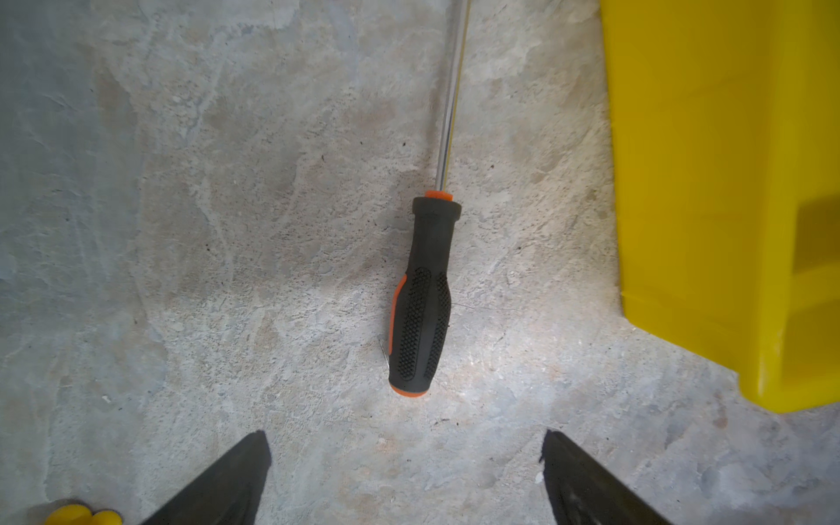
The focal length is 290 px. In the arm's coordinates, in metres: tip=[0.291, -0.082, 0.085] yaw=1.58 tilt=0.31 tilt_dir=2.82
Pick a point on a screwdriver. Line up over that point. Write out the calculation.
Screwdriver: pixel (421, 305)
Spot straight below the gripper: (398, 357)
Error right in the image ~ 0.010 m
Error up in the image ~ 0.026 m
Image right, in the arm's axes = (cos(yaw), sin(yaw)) = (cos(1.58), sin(1.58)) = (-0.009, 1.000)
Image up, in the arm's axes = (-sin(yaw), cos(yaw)) = (-1.000, -0.009)
Move = error right * image right + error up * image up = 0.010 * (-0.009, 1.000) + 0.026 * (-1.000, -0.009) = (-0.026, 0.010) m
New position = tip + move = (0.291, -0.082) + (-0.026, 0.010) = (0.265, -0.072) m
Distance to move = sqrt((-0.026)**2 + 0.010**2) = 0.028 m
Lined up before the move (within 0.02 m)? 0.028 >= 0.02, so no
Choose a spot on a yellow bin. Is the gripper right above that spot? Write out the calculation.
Yellow bin: pixel (724, 73)
Spot straight below the gripper: (398, 357)
Error right in the image ~ 0.109 m
Error up in the image ~ 0.110 m
Image right, in the arm's axes = (cos(yaw), sin(yaw)) = (cos(1.58), sin(1.58)) = (-0.009, 1.000)
Image up, in the arm's axes = (-sin(yaw), cos(yaw)) = (-1.000, -0.009)
Move = error right * image right + error up * image up = 0.109 * (-0.009, 1.000) + 0.110 * (-1.000, -0.009) = (-0.111, 0.108) m
New position = tip + move = (0.291, -0.082) + (-0.111, 0.108) = (0.180, 0.026) m
Distance to move = sqrt((-0.111)**2 + 0.108**2) = 0.155 m
Lined up (within 0.02 m)? 0.155 >= 0.02, so no
